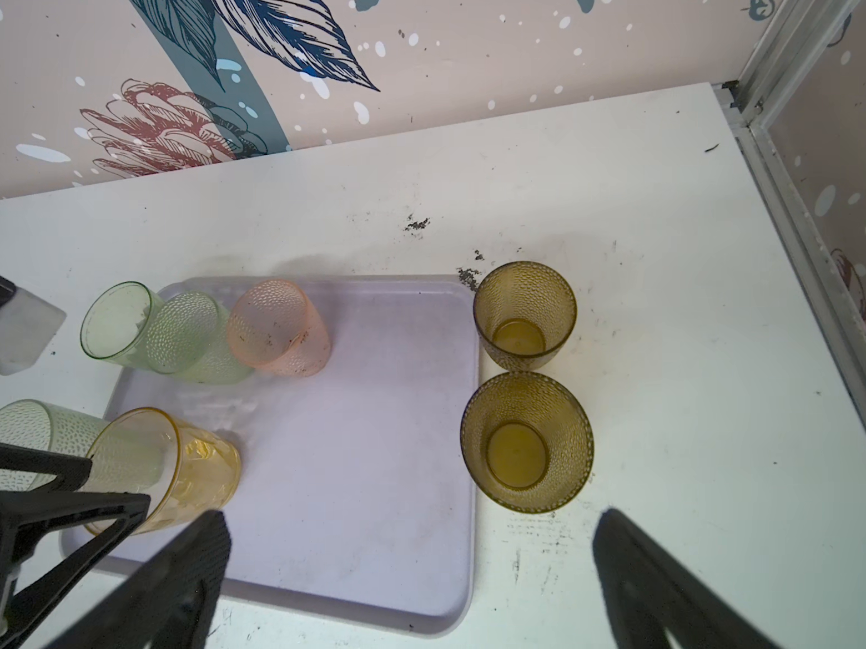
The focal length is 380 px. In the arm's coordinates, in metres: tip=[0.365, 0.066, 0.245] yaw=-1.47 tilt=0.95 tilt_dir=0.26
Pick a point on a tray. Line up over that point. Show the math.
Tray: pixel (348, 510)
Going straight down, the gripper lands at: (470, 519)
Error right in the picture ~ -0.103 m
Error up in the picture ~ 0.006 m
Picture right, in the arm's axes = (cos(yaw), sin(yaw)) = (cos(-1.47), sin(-1.47)) = (0.101, -0.995)
Picture up, in the arm's axes = (-sin(yaw), cos(yaw)) = (0.995, 0.101)
Move = error right * picture right + error up * picture up = -0.103 * (0.101, -0.995) + 0.006 * (0.995, 0.101) = (-0.004, 0.103) m
Target = tip + move = (0.365, 0.066) + (-0.004, 0.103) = (0.361, 0.169) m
Distance to move = sqrt((-0.004)**2 + 0.103**2) = 0.103 m
Lined up to begin with (within 0.02 m)? 0.103 >= 0.02, so no
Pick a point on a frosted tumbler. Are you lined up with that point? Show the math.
Frosted tumbler: pixel (263, 335)
Going straight down, the gripper lands at: (470, 519)
Error right in the picture ~ -0.185 m
Error up in the picture ~ 0.148 m
Picture right, in the arm's axes = (cos(yaw), sin(yaw)) = (cos(-1.47), sin(-1.47)) = (0.101, -0.995)
Picture up, in the arm's axes = (-sin(yaw), cos(yaw)) = (0.995, 0.101)
Move = error right * picture right + error up * picture up = -0.185 * (0.101, -0.995) + 0.148 * (0.995, 0.101) = (0.129, 0.199) m
Target = tip + move = (0.365, 0.066) + (0.129, 0.199) = (0.494, 0.265) m
Distance to move = sqrt(0.129**2 + 0.199**2) = 0.237 m
Lined up (within 0.02 m)? 0.237 >= 0.02, so no
